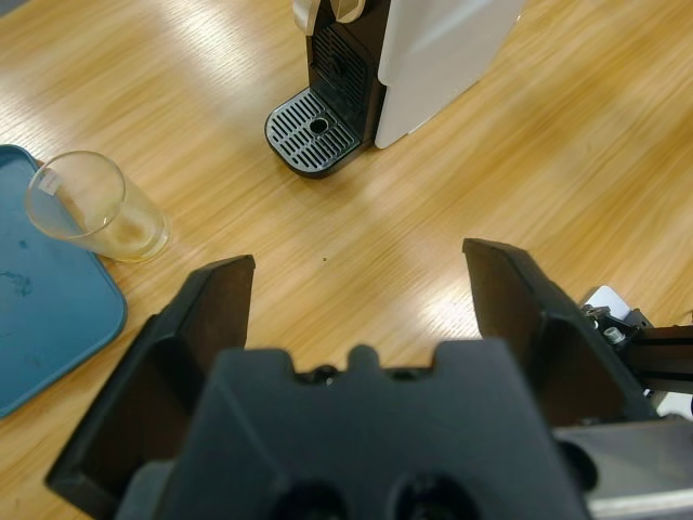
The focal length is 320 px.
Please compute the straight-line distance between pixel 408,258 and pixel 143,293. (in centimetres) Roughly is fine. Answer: 26
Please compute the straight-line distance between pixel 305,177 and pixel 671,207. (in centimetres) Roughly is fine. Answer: 44
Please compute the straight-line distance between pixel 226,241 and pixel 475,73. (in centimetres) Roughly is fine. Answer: 33
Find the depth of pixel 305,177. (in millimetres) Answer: 337
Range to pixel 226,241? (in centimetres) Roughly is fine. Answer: 33
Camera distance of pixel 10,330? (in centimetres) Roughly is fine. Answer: 29
